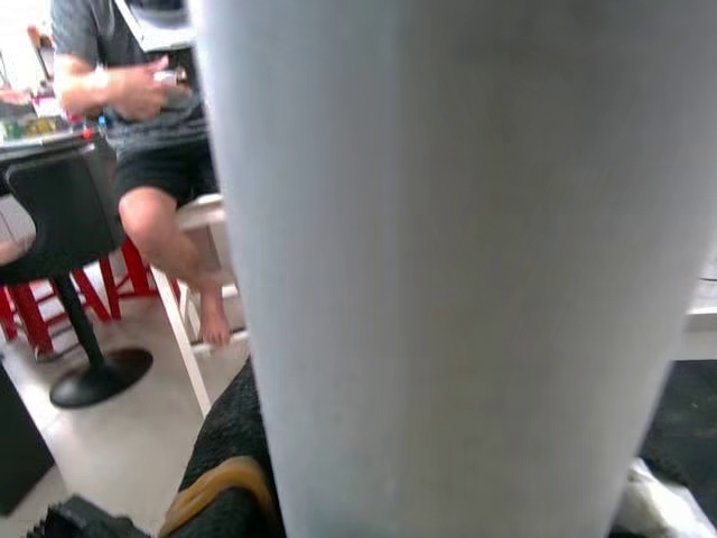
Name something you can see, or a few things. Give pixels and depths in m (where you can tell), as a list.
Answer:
- leg (448, 270): 0.047 m
- black stool (67, 235)
- seated person (147, 124)

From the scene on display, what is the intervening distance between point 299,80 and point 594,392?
0.049 meters

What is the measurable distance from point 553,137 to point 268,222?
0.102 feet

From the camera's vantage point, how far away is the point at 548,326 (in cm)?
4.9

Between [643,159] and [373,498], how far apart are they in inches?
2.11

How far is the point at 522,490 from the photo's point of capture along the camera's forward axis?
60mm

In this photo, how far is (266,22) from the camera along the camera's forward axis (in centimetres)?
4.5

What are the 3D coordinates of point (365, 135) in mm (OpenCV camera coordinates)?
(1, -13, 45)

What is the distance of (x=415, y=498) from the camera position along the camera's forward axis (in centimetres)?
6.2

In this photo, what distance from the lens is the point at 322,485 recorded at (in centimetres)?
6.5

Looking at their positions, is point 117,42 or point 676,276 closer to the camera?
point 676,276

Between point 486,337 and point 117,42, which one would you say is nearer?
point 486,337

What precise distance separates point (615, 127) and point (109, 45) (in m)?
1.127

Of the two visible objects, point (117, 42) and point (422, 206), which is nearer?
point (422, 206)

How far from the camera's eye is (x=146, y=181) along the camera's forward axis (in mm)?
952

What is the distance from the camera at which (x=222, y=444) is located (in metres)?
0.068

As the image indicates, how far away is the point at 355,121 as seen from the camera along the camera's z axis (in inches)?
1.76

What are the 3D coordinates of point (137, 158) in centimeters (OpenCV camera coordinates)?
(-47.4, -22.2, 96.4)
